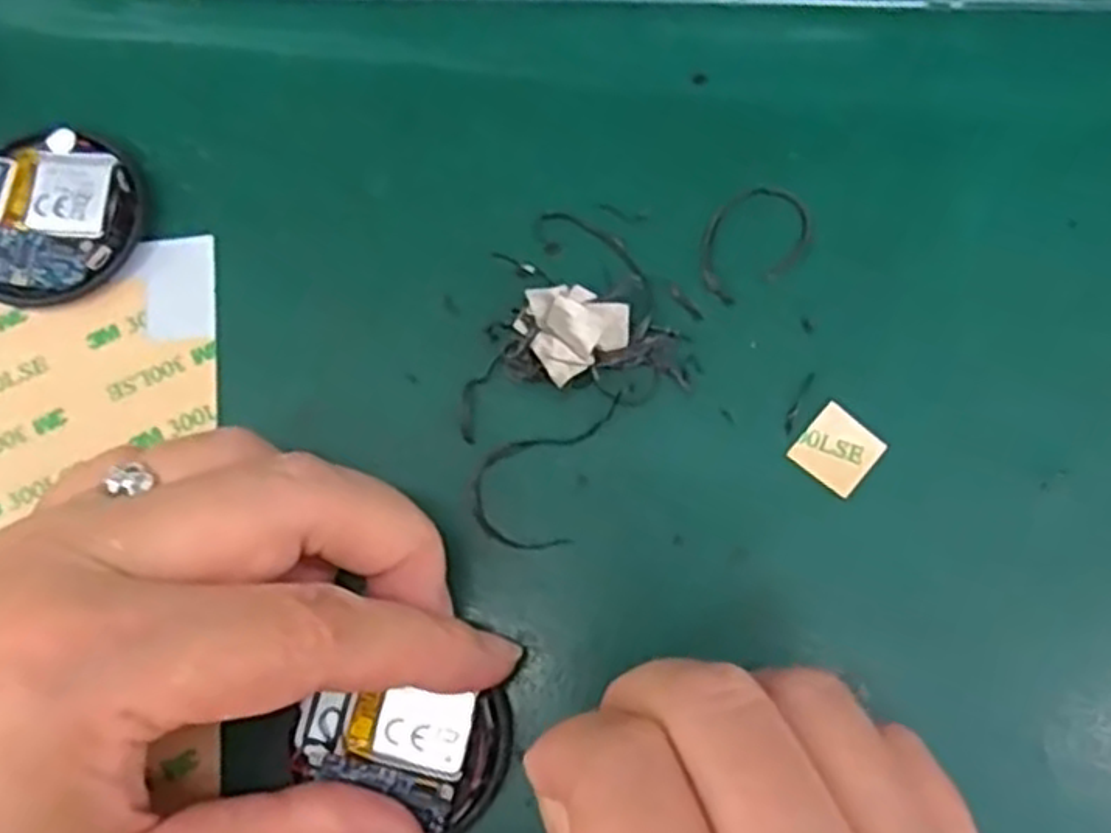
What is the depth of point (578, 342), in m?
0.195
